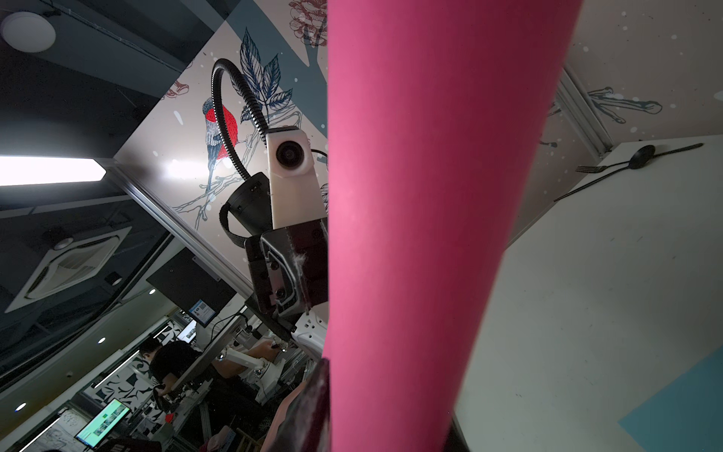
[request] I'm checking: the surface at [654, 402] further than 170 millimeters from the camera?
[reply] Yes
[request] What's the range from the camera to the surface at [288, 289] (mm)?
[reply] 193
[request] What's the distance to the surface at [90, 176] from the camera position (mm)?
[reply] 595
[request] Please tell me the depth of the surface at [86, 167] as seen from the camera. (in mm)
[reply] 591
